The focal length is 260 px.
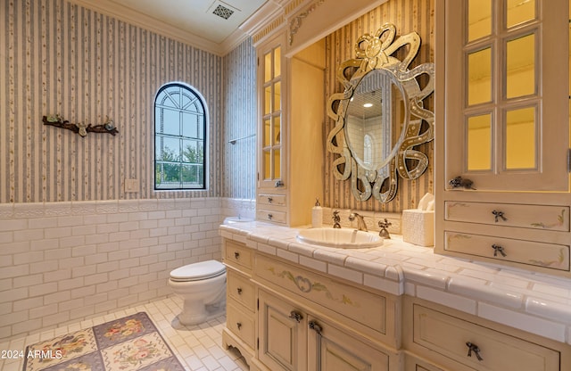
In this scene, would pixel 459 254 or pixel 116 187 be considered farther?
pixel 116 187

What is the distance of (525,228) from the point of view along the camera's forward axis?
36.7 inches

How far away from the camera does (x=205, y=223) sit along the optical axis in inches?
119

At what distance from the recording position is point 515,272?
90 cm

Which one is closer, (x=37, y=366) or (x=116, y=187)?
(x=37, y=366)

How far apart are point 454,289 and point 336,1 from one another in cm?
163

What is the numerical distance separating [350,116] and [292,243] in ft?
3.38

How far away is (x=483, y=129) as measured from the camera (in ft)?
3.40

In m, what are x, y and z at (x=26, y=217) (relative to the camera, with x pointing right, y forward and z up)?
(-2.12, 2.10, -0.26)

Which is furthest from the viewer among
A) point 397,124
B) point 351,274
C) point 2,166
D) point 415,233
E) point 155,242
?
point 155,242

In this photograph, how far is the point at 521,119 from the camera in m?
0.96

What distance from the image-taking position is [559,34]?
87cm

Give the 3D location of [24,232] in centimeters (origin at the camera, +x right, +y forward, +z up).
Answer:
(-214, 210, -38)

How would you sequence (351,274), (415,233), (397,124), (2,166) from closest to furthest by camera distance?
1. (351,274)
2. (415,233)
3. (397,124)
4. (2,166)

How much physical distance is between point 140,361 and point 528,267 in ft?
7.47

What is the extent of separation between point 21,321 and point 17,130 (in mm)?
1552

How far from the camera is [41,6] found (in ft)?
7.08

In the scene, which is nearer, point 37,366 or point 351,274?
point 351,274

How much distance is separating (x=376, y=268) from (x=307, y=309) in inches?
18.6

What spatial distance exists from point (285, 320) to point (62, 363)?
1.66 meters

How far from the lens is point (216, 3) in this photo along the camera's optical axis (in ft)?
7.68

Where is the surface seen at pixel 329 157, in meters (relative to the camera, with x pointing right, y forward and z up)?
(0.35, 2.00, 0.22)

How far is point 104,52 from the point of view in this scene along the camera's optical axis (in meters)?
2.43
